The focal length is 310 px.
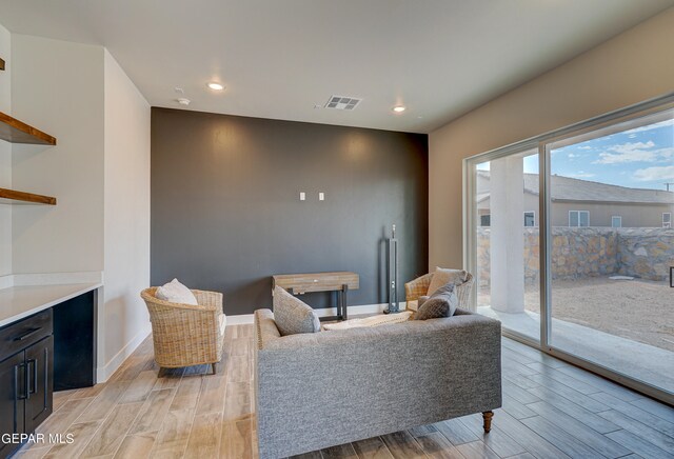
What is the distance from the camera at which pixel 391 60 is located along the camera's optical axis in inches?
117

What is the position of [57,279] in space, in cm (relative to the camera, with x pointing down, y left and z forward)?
(42, 234, 261)

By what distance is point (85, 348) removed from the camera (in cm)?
262

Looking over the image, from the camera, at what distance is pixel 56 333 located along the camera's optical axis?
8.30 ft

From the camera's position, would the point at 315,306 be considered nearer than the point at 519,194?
No

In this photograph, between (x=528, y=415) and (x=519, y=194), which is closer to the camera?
(x=528, y=415)

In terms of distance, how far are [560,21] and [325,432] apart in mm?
3295

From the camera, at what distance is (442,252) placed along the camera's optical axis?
4867 mm

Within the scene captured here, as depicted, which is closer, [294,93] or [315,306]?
[294,93]

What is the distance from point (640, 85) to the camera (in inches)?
96.5

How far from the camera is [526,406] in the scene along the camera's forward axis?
2307 millimetres

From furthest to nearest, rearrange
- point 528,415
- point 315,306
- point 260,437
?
point 315,306, point 528,415, point 260,437

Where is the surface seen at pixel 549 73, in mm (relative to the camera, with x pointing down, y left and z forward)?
(-1582, -2147, 3154)

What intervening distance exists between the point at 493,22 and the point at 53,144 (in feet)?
12.1

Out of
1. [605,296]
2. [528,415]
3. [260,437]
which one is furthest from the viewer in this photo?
[605,296]

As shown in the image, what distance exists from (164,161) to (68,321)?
2.27 m

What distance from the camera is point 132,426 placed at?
2.11m

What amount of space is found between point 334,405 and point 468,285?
2.36m

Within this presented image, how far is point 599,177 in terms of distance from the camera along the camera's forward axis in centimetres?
294

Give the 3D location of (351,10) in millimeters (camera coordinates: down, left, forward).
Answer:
(-1611, -104, 2287)

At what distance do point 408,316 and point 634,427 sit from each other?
1.62 metres

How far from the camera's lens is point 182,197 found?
4.18 metres

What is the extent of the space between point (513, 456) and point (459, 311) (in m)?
0.84
